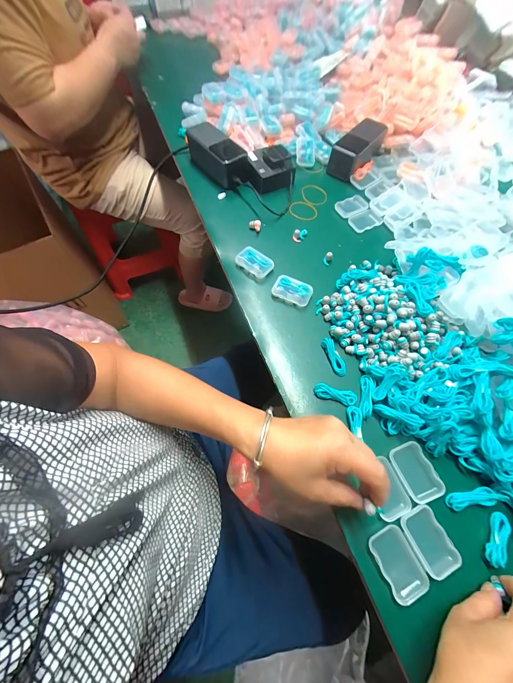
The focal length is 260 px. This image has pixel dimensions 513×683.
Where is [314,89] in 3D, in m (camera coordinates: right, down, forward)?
(0.118, -0.519, 0.530)

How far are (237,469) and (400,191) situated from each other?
589 millimetres

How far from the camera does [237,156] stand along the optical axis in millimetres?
431

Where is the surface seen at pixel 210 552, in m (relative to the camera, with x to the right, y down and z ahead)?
(-0.060, 0.275, 0.336)

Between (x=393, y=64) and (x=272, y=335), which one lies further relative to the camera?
(x=393, y=64)

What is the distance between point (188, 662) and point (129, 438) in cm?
29.7

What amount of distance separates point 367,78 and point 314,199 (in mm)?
394

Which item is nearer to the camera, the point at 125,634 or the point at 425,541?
the point at 125,634

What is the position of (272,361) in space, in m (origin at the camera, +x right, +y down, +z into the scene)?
(0.021, 0.026, 0.337)

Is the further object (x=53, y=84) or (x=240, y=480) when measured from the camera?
(x=53, y=84)

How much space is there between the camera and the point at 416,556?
0.25 metres

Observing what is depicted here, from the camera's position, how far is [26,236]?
3.377ft

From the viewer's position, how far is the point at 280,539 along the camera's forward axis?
41.3 cm

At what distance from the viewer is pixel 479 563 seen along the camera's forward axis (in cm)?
25.3

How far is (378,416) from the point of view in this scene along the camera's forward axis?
1.008 feet

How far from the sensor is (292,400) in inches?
12.56

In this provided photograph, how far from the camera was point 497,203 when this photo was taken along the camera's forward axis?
42.3 cm

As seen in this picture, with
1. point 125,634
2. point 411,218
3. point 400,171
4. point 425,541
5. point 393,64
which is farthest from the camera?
point 393,64

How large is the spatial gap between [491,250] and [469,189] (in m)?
0.15

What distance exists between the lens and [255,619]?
338 millimetres

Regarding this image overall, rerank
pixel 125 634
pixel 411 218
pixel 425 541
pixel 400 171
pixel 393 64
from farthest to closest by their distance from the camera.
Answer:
pixel 393 64, pixel 400 171, pixel 411 218, pixel 425 541, pixel 125 634

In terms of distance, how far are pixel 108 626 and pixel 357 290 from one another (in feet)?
1.37

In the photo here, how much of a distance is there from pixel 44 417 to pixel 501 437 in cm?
43.8
